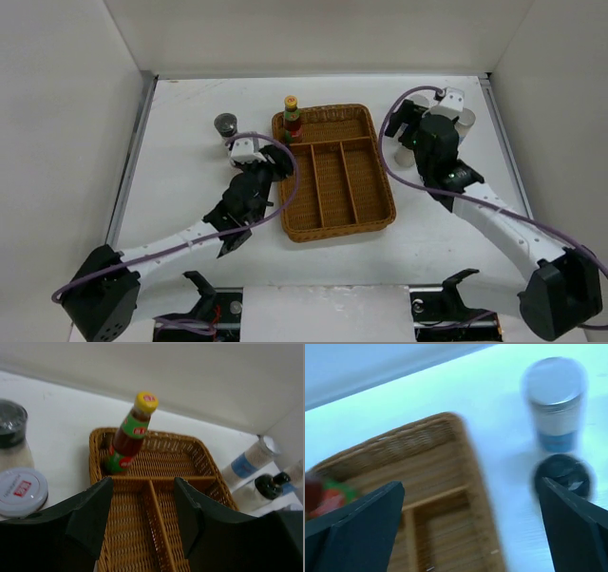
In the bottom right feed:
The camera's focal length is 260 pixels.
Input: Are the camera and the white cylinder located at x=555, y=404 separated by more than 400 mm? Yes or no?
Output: no
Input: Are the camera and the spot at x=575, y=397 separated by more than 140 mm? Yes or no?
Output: yes
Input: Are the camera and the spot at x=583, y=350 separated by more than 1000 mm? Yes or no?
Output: no
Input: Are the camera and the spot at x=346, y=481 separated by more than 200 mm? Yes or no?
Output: yes
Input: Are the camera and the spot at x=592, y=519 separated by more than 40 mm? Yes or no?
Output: yes
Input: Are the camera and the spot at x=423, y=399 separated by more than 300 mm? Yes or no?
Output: yes
